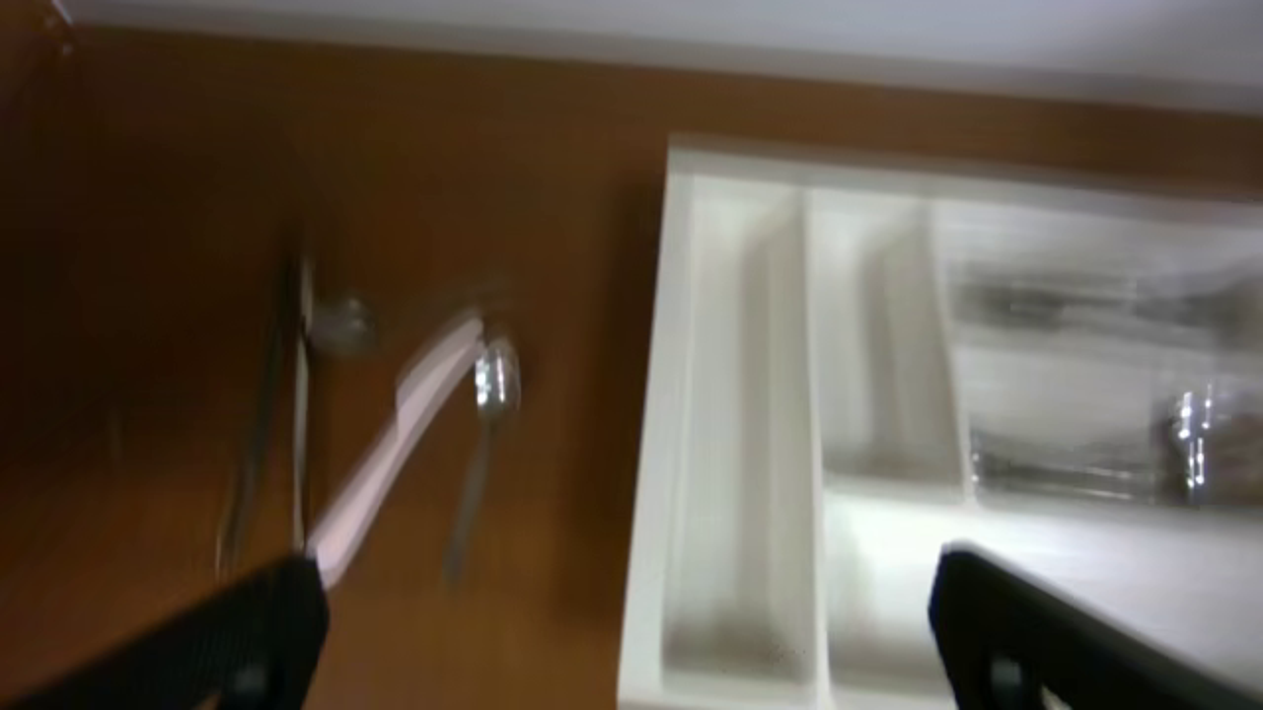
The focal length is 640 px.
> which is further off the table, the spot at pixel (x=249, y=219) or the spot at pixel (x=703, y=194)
The spot at pixel (x=703, y=194) is higher.
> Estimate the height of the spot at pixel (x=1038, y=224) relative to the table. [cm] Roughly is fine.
Its height is 5 centimeters.
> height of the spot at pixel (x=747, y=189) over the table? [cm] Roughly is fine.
It's 5 centimeters up.
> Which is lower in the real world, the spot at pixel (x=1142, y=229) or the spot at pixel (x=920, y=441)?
It's the spot at pixel (x=920, y=441).
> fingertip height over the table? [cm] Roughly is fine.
The tips are 27 centimeters up.
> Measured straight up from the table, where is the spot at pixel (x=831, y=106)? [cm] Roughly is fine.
Its height is 0 centimeters.
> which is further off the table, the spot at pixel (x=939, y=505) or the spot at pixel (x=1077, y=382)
The spot at pixel (x=939, y=505) is higher.
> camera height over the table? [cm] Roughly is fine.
It's 37 centimeters up.
